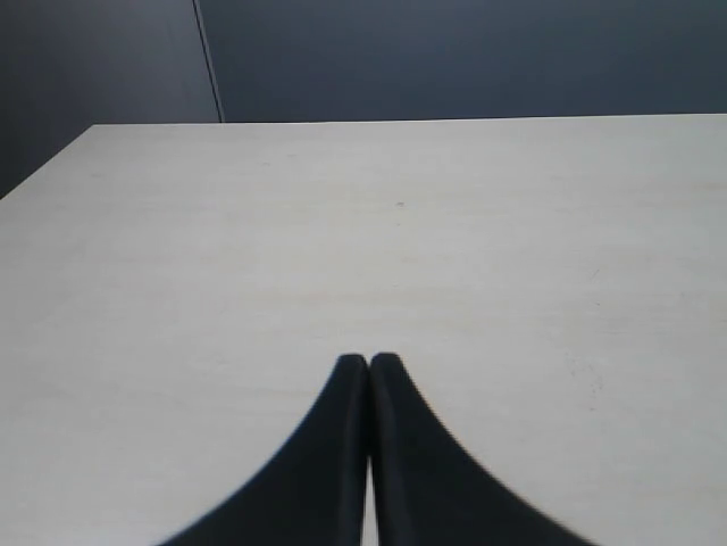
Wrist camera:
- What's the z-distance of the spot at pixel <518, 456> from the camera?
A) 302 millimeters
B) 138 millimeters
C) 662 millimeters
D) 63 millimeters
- A)
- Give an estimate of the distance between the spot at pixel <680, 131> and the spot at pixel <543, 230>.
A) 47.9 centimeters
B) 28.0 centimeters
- B)
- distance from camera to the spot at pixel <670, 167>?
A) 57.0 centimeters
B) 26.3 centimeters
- A)
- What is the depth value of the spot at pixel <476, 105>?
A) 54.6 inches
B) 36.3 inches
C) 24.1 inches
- B)
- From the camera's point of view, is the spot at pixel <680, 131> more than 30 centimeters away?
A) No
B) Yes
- B)
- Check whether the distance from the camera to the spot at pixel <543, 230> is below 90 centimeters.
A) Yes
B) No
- A)
